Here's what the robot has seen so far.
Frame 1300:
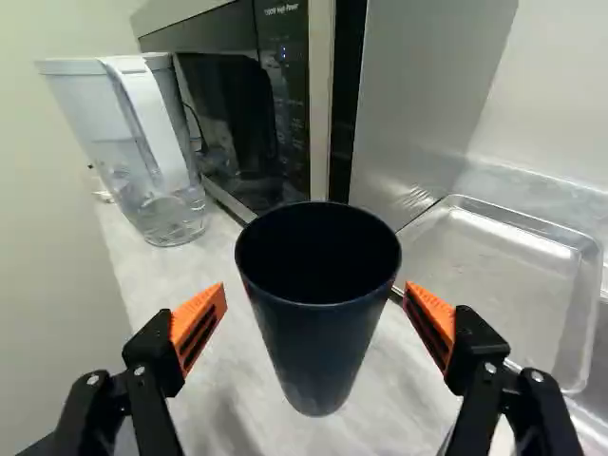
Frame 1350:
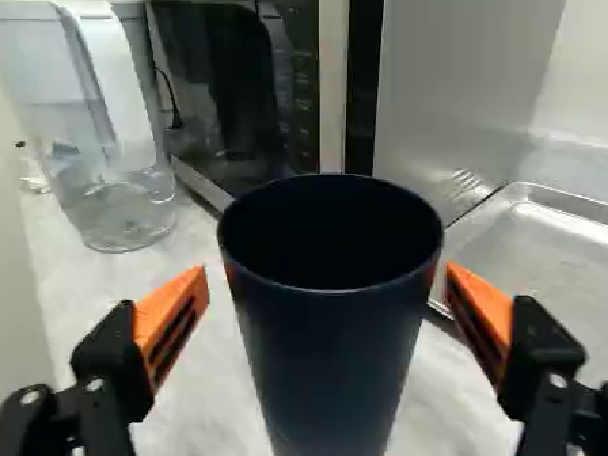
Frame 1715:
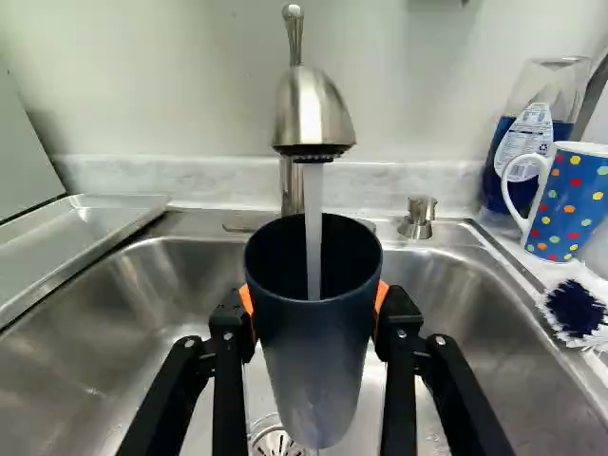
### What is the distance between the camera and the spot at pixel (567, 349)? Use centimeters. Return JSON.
{"answer_cm": 19.4}

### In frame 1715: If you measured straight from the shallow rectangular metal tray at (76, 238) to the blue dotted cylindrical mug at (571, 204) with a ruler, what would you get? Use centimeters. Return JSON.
{"answer_cm": 69.5}

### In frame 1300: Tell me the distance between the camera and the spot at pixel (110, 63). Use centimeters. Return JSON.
{"answer_cm": 20.3}

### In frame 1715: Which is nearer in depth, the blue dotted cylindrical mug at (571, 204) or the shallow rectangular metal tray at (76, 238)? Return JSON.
{"answer": "blue dotted cylindrical mug"}

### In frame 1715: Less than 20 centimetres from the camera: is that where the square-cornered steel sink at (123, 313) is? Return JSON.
{"answer": false}

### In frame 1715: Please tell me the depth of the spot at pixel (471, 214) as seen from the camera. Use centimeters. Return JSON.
{"answer_cm": 40.9}

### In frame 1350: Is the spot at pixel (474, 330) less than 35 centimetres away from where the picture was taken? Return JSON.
{"answer": true}

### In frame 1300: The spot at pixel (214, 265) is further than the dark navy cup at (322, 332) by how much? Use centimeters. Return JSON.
{"answer_cm": 24.7}

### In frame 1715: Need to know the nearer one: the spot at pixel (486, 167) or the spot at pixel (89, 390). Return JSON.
{"answer": "spot at pixel (89, 390)"}

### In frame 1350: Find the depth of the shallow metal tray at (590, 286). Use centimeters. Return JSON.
{"answer_cm": 30.8}

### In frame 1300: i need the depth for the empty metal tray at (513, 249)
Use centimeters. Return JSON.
{"answer_cm": 36.0}

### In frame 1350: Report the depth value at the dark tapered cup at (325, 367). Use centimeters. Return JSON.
{"answer_cm": 11.5}

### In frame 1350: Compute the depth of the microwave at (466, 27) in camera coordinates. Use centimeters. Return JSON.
{"answer_cm": 22.2}

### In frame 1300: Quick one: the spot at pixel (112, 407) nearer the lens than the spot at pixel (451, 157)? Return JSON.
{"answer": true}

